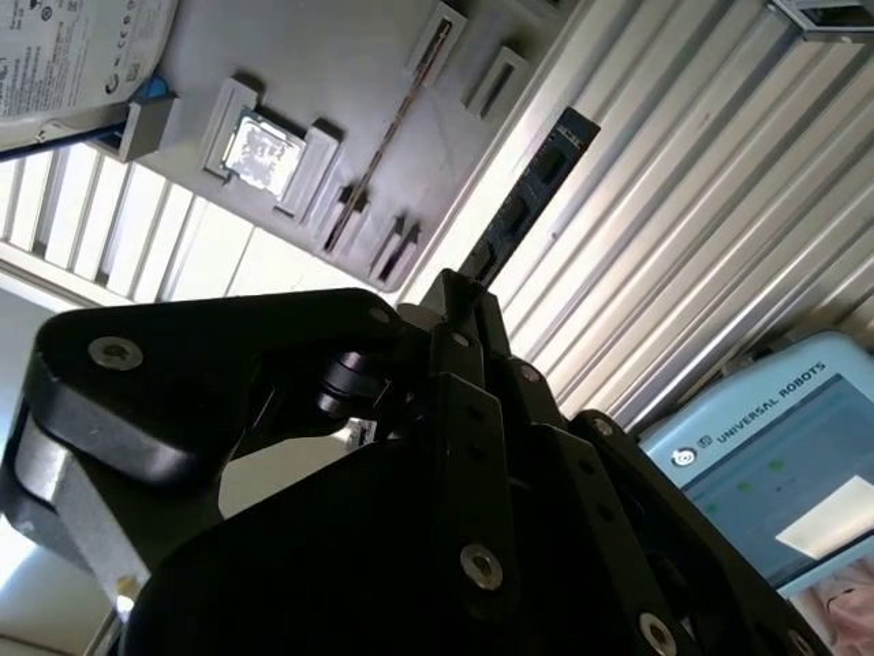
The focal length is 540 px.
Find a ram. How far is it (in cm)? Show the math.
Pixel: (526, 198)
Endpoints: (472, 278), (583, 117)
Apparent span = √((583 - 472)² + (278 - 117)²) = 196 px
Real span ≈ 5.2 cm
Distance = focal length · real span / apparent span = 540 · 5.2 / 196 = 14.3 cm
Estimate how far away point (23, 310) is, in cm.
36.7
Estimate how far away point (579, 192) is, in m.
0.319
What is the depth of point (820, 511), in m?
0.403
